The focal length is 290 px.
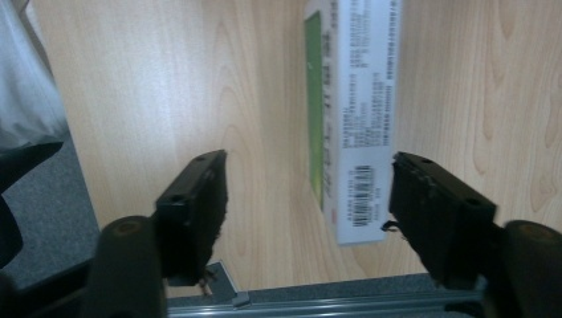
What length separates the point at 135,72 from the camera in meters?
0.212

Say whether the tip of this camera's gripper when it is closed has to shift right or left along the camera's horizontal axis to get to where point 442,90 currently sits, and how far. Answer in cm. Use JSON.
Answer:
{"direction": "right", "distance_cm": 12.1}

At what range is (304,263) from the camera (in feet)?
0.914

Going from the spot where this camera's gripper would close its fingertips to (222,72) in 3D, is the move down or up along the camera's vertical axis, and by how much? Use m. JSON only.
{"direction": "up", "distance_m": 0.074}

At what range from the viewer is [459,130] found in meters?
0.242

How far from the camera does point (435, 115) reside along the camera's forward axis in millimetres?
237

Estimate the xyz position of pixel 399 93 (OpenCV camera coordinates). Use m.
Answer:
(0.096, -0.053, 0.229)

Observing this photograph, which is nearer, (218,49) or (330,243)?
(218,49)

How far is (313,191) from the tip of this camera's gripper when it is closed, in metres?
0.134

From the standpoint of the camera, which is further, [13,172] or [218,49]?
[13,172]

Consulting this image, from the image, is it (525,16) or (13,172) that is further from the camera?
(13,172)

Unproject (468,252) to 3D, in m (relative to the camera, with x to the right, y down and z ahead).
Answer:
(0.047, 0.023, 0.071)

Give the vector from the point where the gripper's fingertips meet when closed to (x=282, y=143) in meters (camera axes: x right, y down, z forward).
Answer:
(-0.006, -0.021, 0.125)

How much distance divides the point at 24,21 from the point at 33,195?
2.889 feet

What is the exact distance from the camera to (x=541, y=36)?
0.220 metres

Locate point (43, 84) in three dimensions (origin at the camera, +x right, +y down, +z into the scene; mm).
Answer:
(-209, -67, 252)

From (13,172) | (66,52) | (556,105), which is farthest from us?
(13,172)

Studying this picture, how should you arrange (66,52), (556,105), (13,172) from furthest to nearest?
1. (13,172)
2. (556,105)
3. (66,52)

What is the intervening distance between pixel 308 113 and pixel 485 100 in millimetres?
149

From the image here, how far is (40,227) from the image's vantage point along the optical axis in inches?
36.18

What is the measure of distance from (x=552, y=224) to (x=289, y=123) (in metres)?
0.281

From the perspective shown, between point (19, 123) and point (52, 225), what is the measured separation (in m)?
0.838

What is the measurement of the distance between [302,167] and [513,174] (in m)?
0.194

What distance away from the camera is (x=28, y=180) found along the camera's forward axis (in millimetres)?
858

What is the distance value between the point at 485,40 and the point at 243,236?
0.836ft

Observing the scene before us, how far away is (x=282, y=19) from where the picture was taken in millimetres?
206

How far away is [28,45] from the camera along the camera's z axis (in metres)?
0.232
